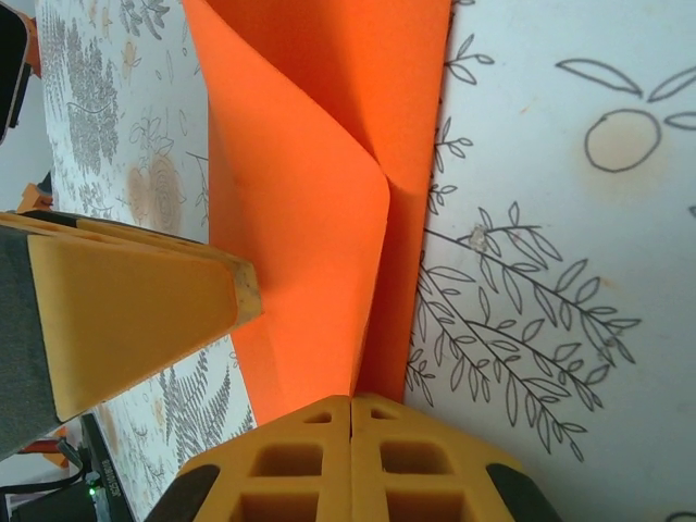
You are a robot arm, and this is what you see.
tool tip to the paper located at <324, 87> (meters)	0.072
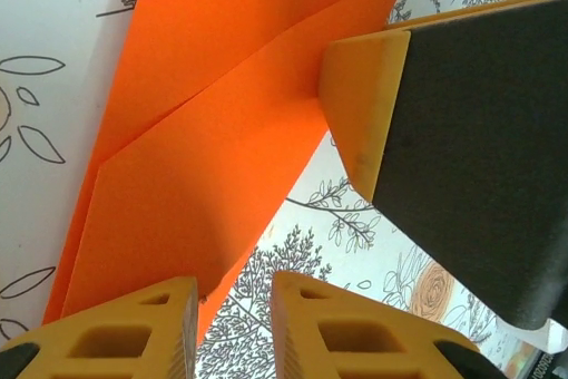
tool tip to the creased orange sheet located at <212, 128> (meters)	0.036
